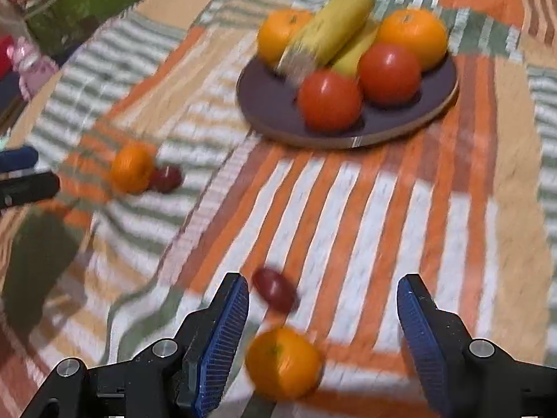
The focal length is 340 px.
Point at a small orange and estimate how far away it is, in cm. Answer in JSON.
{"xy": [285, 366], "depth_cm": 12.9}
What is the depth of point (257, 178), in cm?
23.2
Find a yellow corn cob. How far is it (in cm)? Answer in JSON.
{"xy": [344, 15], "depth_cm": 24.6}
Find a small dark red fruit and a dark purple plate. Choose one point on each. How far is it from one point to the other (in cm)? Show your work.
Small dark red fruit: at (270, 283), depth ~ 16.8 cm
Dark purple plate: at (267, 101), depth ~ 28.1 cm
Difference across the image ~ 12.7 cm
Depth difference = 28.1 - 16.8 = 11.3 cm
Straight-line distance = sqrt(difference across the image**2 + depth difference**2) = sqrt(12.7**2 + 11.3**2) = 17.0 cm
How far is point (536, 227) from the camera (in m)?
0.18
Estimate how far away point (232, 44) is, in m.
0.36
